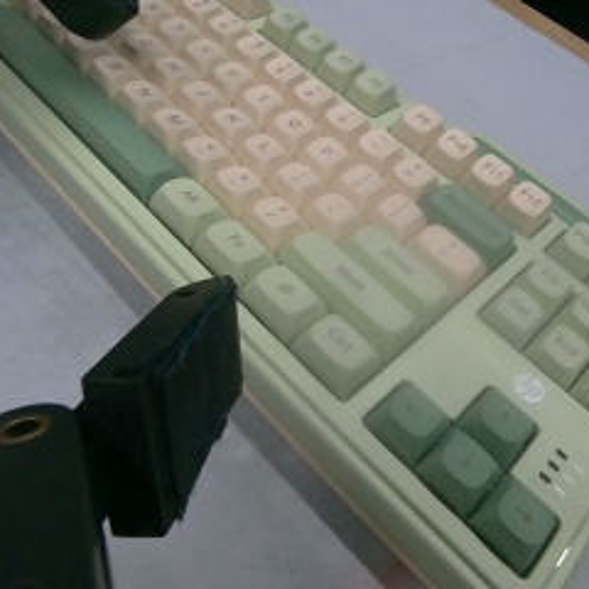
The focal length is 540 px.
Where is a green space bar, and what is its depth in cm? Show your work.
Pixel: (123, 146)
Endpoints: (56, 115), (89, 82)
Size in the image = sqrt((89 - 56)**2 + (115 - 82)**2) = 47 px
Physical size ~ 1.7 cm
Distance = focal length * physical size / size in the image = 540 * 1.7 / 47 = 19.5 cm
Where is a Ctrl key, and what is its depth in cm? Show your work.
Pixel: (332, 349)
Endpoints: (311, 327), (362, 381)
Size in the image = sqrt((362 - 311)**2 + (381 - 327)**2) = 74 px
Physical size ~ 2.1 cm
Distance = focal length * physical size / size in the image = 540 * 2.1 / 74 = 15.3 cm
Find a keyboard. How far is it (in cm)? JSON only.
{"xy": [241, 153], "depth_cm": 19.6}
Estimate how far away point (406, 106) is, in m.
0.24
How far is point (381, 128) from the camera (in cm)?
22.8
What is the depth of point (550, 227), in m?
0.21
